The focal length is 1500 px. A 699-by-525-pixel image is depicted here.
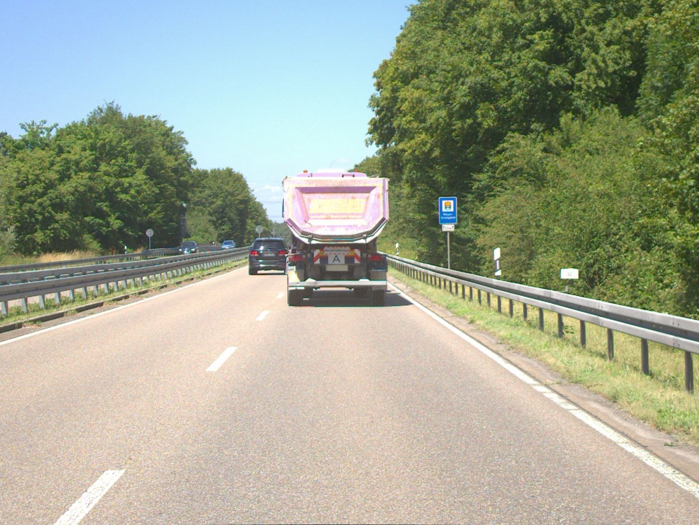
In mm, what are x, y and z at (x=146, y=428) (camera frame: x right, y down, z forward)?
(-1680, 1364, 12385)

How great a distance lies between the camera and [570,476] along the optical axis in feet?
31.7

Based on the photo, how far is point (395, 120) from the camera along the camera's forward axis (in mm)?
74788

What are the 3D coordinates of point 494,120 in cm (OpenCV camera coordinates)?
(483, -469, 4989)

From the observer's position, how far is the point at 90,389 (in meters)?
15.6

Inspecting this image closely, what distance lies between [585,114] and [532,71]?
2.69 m

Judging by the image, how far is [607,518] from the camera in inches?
323

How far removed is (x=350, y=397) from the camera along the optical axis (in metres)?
14.8

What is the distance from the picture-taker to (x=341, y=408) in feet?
45.2

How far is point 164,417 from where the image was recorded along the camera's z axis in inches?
516

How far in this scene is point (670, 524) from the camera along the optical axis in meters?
8.07

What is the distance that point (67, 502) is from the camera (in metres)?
8.77

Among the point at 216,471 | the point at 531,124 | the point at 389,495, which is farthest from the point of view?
the point at 531,124

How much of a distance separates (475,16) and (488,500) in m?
50.5

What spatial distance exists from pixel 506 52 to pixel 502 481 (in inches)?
1630

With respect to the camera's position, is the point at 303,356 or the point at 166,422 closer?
the point at 166,422

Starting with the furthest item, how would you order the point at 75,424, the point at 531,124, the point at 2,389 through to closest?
the point at 531,124, the point at 2,389, the point at 75,424

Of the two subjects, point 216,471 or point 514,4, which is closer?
point 216,471

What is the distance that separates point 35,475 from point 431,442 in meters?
3.09

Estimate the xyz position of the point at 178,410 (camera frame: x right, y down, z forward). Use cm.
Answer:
(-156, 133, 1357)

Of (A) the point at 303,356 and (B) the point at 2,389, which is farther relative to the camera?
(A) the point at 303,356

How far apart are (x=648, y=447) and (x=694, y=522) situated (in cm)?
306

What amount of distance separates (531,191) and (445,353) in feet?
74.2
